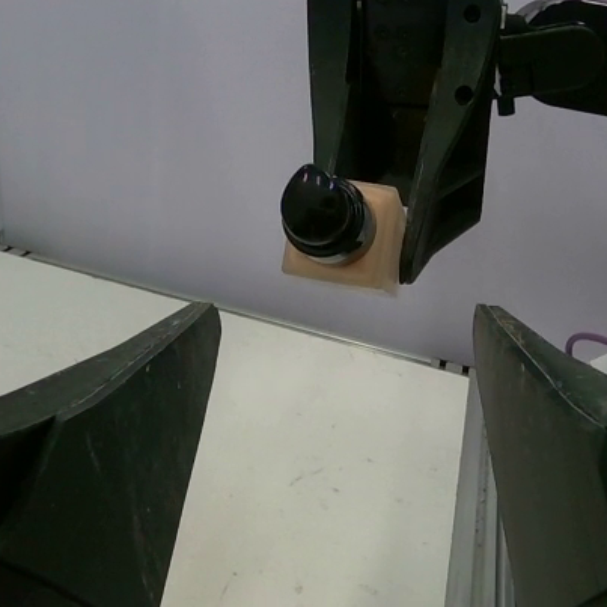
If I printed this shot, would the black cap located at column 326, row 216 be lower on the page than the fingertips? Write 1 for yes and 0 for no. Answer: 0.
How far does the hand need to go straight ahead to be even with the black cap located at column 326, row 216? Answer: I'd say 0.7 inches.
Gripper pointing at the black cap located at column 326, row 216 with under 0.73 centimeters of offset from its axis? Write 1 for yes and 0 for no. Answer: 0
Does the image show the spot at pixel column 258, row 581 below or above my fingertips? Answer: In the image, the spot at pixel column 258, row 581 is below the fingertips.
